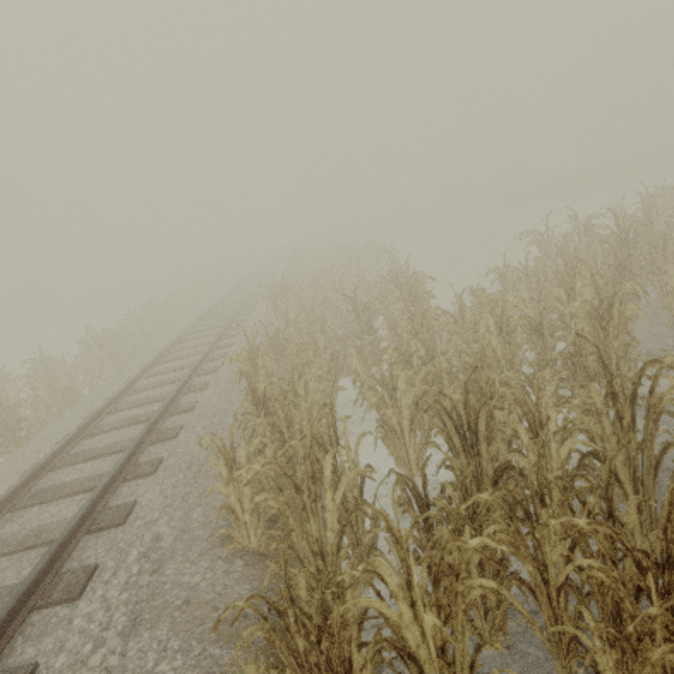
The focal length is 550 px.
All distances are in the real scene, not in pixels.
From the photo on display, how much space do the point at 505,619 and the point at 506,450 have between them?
1579 millimetres

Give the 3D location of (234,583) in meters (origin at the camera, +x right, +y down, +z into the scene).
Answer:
(-0.92, 2.22, 4.89)

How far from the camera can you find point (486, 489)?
3.77m

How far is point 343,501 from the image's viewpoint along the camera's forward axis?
5035 mm

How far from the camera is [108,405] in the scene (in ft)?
36.2

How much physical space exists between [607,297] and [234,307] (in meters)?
16.8

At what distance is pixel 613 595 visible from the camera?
121 inches

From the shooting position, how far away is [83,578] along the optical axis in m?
5.13

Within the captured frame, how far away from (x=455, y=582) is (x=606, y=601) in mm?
886

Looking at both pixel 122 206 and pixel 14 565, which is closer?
pixel 14 565

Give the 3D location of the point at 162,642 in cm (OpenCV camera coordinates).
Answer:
(-138, 242, 431)

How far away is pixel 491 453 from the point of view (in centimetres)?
459

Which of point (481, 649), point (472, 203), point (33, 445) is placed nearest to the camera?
point (481, 649)

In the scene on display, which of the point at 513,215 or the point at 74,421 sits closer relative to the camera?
the point at 74,421

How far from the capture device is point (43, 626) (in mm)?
4657

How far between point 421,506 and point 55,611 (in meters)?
3.39

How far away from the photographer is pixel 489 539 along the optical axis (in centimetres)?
280

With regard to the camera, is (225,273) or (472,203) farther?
(472,203)

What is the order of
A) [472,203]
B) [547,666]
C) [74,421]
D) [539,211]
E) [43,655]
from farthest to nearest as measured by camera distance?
[472,203]
[539,211]
[74,421]
[43,655]
[547,666]
